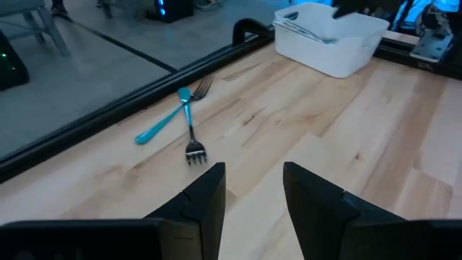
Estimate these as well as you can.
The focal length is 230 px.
Question: Is the white bin @ (339, 58) neither left of the centre nor in the exact middle of the photo?
Answer: yes

Question: Which vertical line of a 3x3 composition grid lies closer to the white bin @ (339, 58): left or right?
Answer: right

